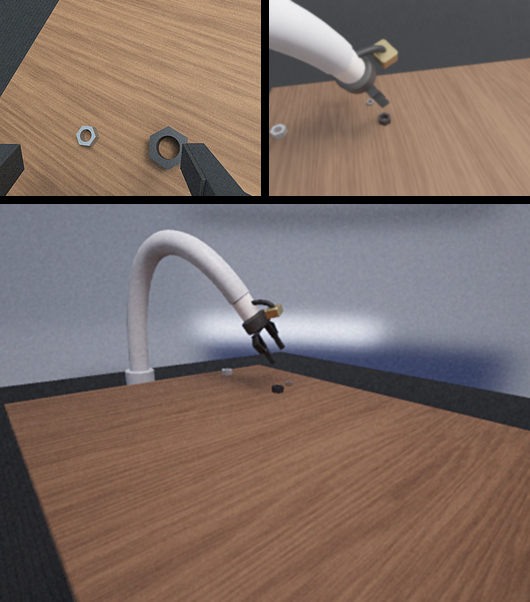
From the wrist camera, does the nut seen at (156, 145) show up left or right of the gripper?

right

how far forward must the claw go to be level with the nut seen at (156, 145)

about 69 mm

